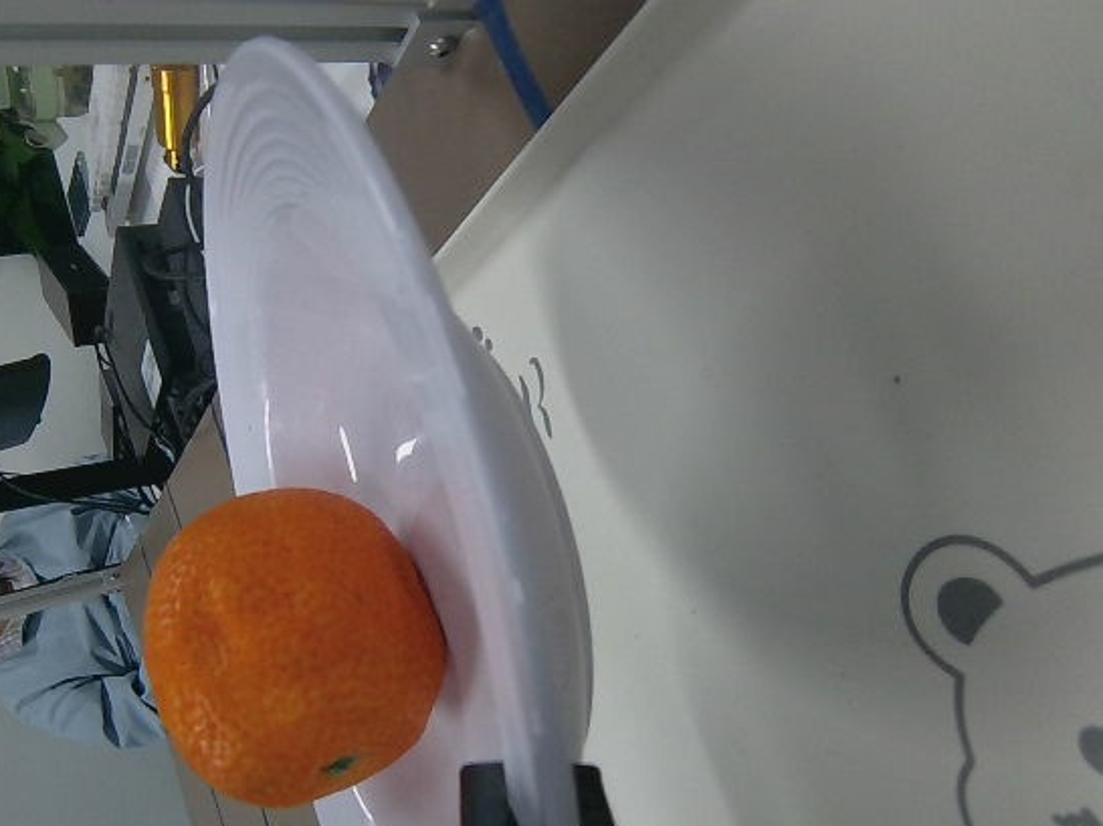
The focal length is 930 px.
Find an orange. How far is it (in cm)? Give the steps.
Location: (297, 657)
Opposite edges: (233, 498), (346, 786)
Size in the image = sqrt((346 - 233)^2 + (786 - 498)^2) = 309 px
Physical size ≈ 6.3 cm
Distance = focal length * physical size / size in the image = 930 * 6.3 / 309 = 19.0 cm
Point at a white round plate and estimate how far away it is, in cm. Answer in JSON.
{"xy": [360, 392], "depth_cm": 22.8}
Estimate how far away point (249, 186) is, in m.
0.213
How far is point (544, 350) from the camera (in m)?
0.331
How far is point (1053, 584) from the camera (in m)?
0.195
